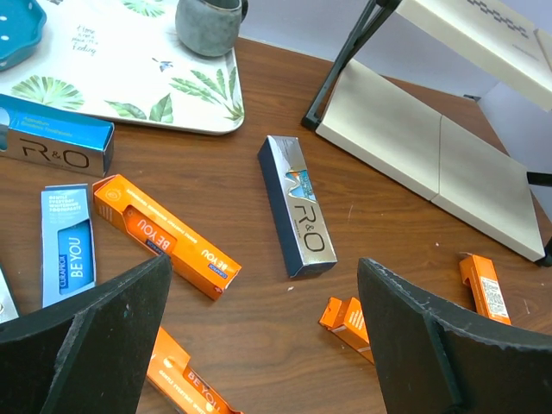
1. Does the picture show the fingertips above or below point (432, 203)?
Below.
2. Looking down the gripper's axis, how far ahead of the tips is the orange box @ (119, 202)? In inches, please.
5.7 inches.
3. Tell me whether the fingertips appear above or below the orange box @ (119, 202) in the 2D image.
Below.
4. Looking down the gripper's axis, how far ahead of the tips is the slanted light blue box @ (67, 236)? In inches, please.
4.1 inches.
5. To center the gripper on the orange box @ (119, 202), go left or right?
Left.
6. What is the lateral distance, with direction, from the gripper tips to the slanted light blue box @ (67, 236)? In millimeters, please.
186 millimeters left.
